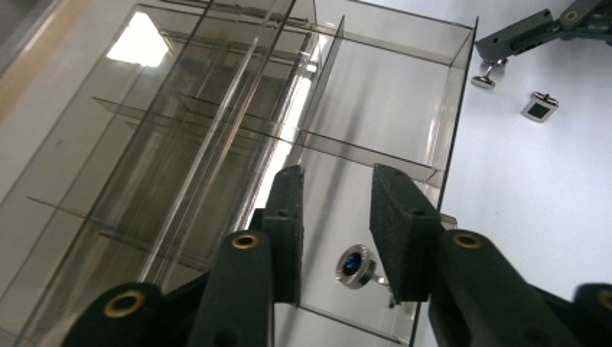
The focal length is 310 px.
I'd like the distance from the camera to the square dark-faced cufflink at (543, 104). I need it in centimetres. Roughly is fine. Number only.
Answer:
22
Give an estimate of the distance between the square dark-faced cufflink at (543, 104) and the round cufflink at (355, 268). I need it in centimetres. Roughly is fine. Number only.
Answer:
19
